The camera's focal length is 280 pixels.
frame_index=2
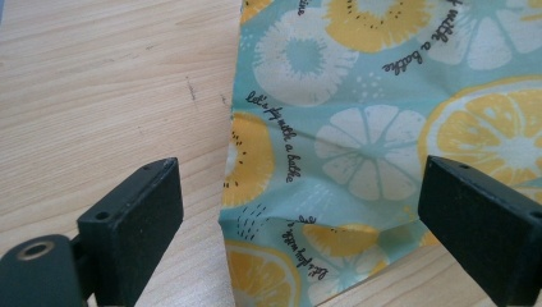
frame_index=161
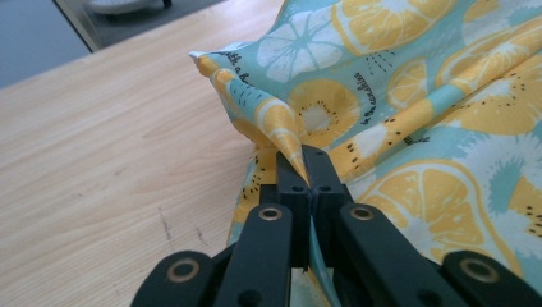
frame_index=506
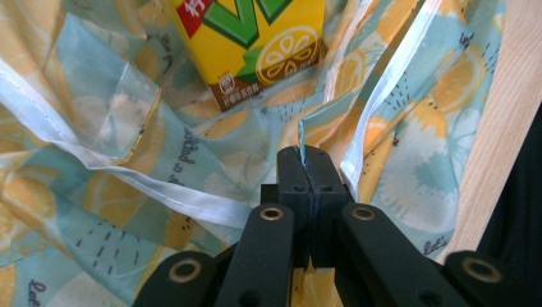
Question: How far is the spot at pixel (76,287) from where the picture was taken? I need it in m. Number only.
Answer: 0.102

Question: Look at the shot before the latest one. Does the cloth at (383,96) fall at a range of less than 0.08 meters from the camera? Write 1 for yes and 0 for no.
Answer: 0

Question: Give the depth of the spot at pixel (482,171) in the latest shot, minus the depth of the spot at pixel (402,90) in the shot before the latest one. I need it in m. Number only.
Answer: -0.033

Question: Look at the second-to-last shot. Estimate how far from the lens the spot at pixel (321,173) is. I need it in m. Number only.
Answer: 0.091

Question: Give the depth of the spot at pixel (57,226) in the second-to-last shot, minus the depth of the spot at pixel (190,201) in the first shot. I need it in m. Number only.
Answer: 0.054

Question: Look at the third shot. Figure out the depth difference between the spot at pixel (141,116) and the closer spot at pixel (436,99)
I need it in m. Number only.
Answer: 0.020

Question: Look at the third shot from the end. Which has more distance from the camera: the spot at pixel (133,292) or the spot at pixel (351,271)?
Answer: spot at pixel (351,271)

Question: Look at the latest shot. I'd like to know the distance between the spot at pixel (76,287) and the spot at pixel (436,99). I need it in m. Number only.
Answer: 0.163

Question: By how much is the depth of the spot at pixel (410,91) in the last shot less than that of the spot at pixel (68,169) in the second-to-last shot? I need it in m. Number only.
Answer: 0.135

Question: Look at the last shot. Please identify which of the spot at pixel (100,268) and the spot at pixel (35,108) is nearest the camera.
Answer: spot at pixel (100,268)

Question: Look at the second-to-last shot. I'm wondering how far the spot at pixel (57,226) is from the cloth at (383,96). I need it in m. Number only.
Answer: 0.258

